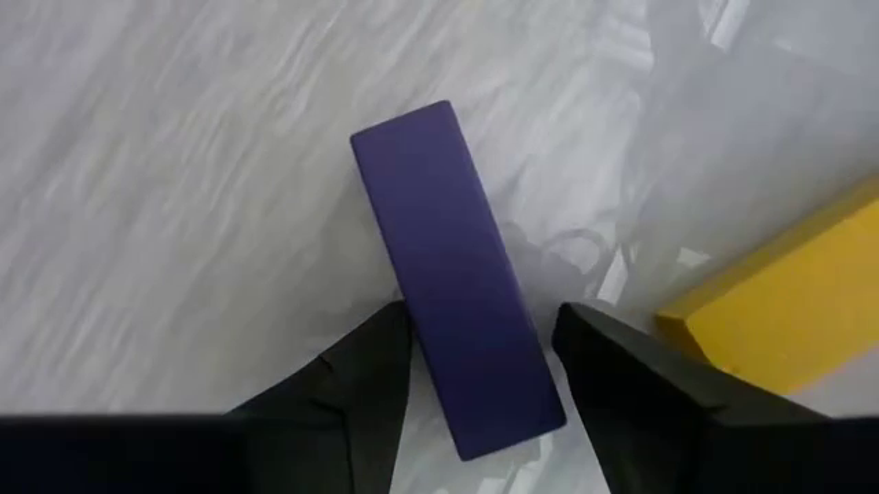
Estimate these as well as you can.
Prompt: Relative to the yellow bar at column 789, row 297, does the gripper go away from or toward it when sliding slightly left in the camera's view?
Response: Away from

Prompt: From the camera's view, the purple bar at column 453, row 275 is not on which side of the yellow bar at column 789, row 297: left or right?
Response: Right

